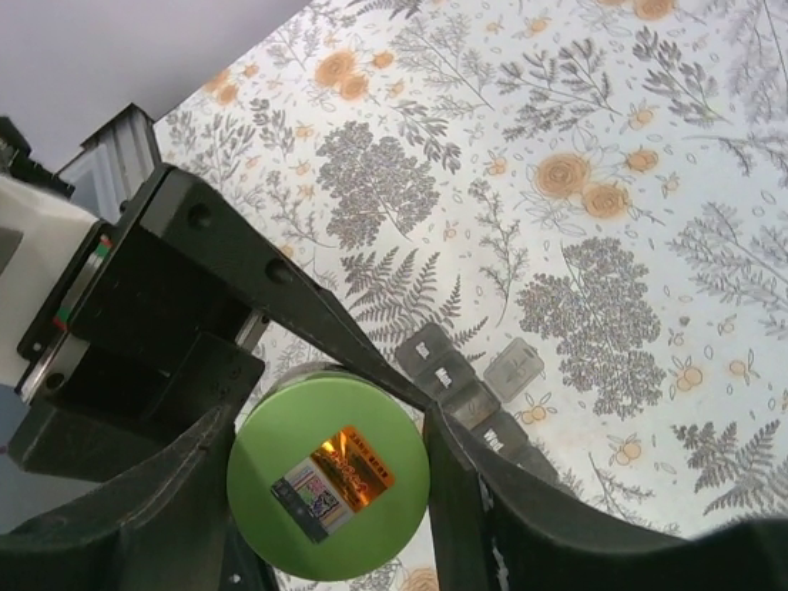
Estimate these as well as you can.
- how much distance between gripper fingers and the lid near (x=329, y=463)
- 0.7 in.
